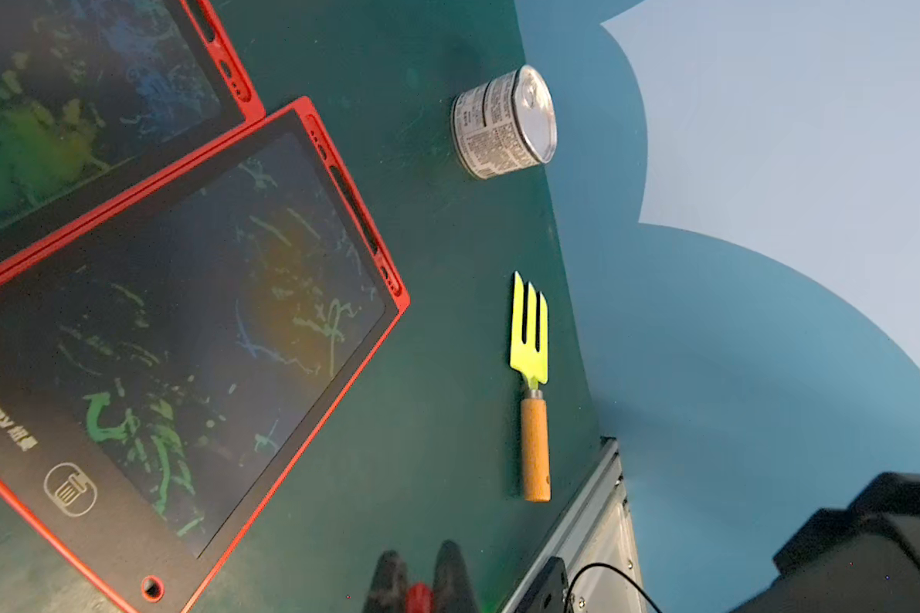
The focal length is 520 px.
### What's the grasp width for the metal can @ (x=504, y=131)? Report lengths in centimetres.
8.6 centimeters

### The metal can @ (x=504, y=131) is how far from the camera? Report lengths in centimetres.
39.7 centimeters

